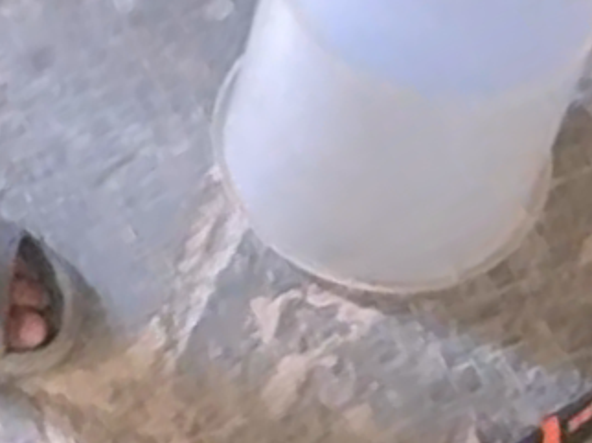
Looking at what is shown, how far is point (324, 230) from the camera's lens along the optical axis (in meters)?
0.88

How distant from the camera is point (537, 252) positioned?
0.98 meters

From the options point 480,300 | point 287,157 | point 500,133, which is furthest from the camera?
point 480,300

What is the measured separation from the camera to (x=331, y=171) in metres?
0.83

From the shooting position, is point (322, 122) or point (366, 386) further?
point (366, 386)

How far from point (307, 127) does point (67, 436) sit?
28.2 cm

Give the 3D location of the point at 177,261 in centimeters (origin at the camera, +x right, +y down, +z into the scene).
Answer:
(-9.2, 3.1, 95.0)

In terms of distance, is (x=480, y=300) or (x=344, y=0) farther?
(x=480, y=300)

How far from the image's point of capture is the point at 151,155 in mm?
993

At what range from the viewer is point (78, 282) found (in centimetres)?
92.3

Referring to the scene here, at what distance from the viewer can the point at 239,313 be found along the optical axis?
0.94 metres

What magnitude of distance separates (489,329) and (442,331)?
3.7 centimetres

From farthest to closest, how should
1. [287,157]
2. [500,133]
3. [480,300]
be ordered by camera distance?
[480,300], [287,157], [500,133]

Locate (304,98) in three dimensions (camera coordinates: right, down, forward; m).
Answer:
(0.005, -0.083, 0.828)

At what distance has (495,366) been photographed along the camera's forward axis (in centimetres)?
94.0

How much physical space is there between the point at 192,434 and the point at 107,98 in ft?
0.98

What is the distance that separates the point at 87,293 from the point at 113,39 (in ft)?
0.78

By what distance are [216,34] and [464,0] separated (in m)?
0.31

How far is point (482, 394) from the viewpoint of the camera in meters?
0.93

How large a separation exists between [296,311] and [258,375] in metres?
0.06

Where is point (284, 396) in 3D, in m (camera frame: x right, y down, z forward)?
(-0.009, 0.130, 0.910)

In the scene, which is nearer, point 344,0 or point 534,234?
point 344,0

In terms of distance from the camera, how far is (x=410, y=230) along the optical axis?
32.38 inches
